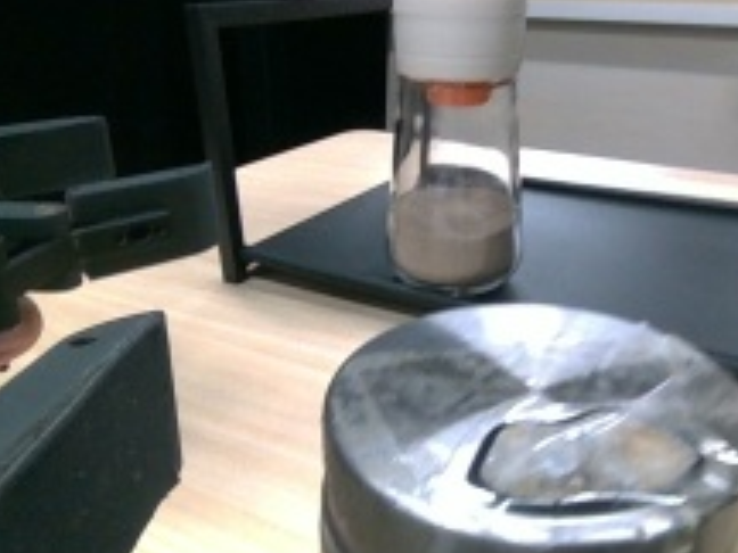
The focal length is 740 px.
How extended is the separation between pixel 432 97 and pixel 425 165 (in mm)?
35

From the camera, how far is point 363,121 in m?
1.60

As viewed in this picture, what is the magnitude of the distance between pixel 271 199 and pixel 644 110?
132.2 centimetres

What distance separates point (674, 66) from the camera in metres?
1.59

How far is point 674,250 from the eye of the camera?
415 mm

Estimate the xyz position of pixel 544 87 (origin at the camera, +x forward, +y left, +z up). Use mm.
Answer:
(1764, -424, 453)

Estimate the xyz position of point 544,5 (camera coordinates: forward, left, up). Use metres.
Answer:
(1.688, -0.405, 0.620)

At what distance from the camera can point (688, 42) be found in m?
1.56

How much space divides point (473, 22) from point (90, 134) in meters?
0.14

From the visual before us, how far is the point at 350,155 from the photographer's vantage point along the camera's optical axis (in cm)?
72.0

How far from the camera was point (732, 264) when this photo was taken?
39.5 centimetres

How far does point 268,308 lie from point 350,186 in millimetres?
261

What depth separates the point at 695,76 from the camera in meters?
1.58

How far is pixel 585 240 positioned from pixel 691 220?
8.3 cm

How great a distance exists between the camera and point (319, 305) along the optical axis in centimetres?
38.2

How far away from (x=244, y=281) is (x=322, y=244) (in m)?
0.05

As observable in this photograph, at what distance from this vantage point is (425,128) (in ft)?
1.06

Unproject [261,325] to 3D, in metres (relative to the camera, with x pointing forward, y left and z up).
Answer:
(0.361, 0.051, -0.024)
